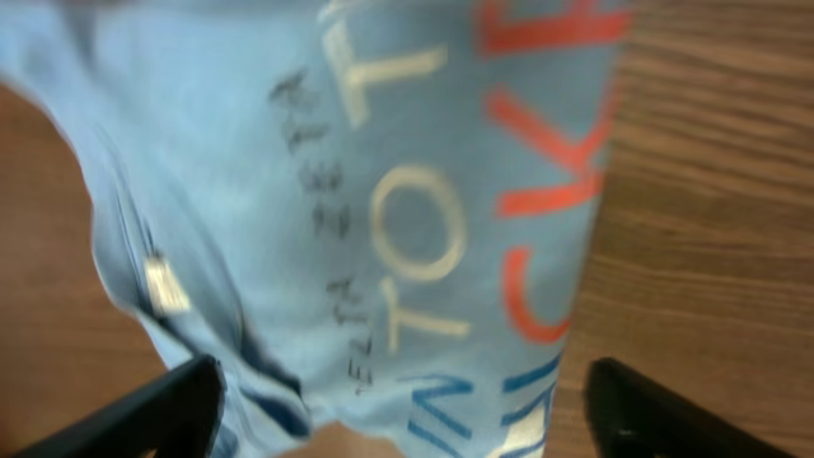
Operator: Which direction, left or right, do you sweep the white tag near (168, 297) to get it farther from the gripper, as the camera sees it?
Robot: Left
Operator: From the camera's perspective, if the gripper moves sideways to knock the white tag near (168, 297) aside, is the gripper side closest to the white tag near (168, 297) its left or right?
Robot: Left
